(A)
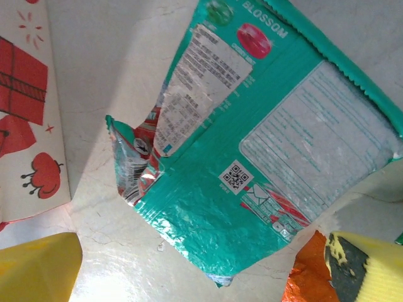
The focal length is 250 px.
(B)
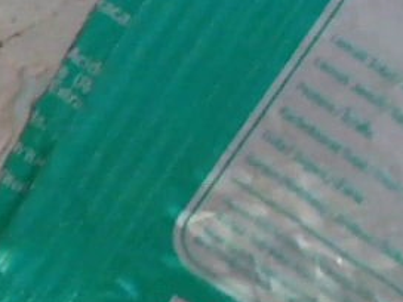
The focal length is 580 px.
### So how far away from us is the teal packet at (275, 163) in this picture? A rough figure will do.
6 cm.

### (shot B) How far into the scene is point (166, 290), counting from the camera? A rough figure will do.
It's roughly 6 cm from the lens.

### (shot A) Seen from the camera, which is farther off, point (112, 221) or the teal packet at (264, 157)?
It's point (112, 221).

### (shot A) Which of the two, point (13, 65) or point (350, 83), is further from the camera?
It's point (13, 65).

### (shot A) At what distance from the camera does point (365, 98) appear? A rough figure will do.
Its depth is about 11 cm.

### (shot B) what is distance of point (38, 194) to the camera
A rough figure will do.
Estimated at 6 cm.

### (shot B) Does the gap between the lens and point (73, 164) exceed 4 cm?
yes

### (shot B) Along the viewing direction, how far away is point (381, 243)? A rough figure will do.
About 6 cm.

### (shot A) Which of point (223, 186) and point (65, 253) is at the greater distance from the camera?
Point (223, 186) is the more distant one.

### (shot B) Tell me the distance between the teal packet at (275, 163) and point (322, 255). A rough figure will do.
The distance is about 1 cm.

